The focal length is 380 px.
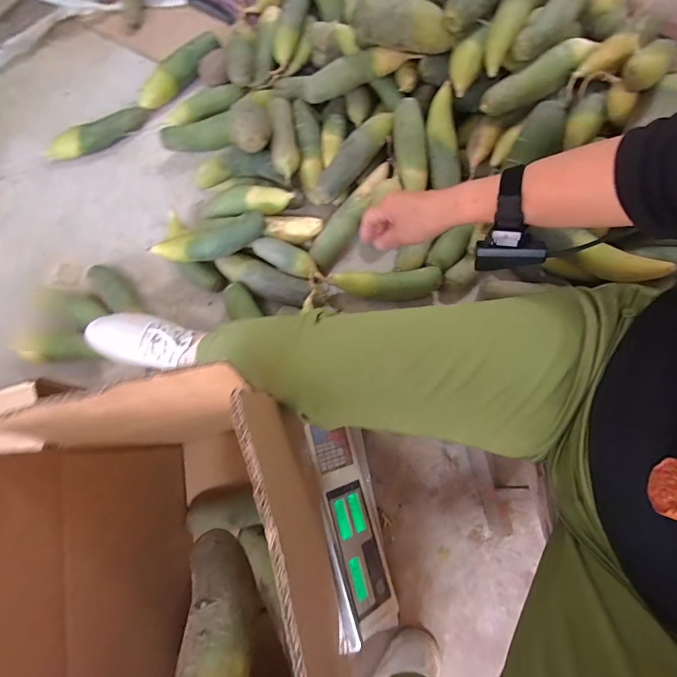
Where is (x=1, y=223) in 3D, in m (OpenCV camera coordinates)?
(-0.745, -0.253, 0.832)

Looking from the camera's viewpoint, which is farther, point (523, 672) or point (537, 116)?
point (537, 116)

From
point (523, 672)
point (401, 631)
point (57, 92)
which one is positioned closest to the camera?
point (523, 672)

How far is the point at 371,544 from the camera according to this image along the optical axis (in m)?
0.610

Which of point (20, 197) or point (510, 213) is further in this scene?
point (20, 197)

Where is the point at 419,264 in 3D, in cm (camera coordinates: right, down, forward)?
(16.0, -14.6, 74.3)

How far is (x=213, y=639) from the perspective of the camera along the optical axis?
26.8 cm

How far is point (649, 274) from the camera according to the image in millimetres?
520

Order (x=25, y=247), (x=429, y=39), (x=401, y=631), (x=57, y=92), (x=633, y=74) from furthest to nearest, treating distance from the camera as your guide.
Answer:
1. (x=57, y=92)
2. (x=25, y=247)
3. (x=429, y=39)
4. (x=401, y=631)
5. (x=633, y=74)

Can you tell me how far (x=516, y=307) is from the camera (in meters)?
0.385

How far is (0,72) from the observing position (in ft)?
3.208

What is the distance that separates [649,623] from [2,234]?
3.958 feet

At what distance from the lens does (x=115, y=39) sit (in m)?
1.012

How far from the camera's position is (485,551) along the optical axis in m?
0.645

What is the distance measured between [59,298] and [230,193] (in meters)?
0.379

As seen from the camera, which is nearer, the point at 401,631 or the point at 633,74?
the point at 633,74

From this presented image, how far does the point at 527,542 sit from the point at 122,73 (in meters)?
1.428

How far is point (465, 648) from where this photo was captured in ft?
1.964

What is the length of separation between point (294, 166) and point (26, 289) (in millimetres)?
618

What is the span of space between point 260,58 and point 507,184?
76.7 centimetres

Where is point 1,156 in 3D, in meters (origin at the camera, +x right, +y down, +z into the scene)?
(-0.838, -0.452, 0.936)

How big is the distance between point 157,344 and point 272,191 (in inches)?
13.82

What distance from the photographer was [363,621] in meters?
0.547
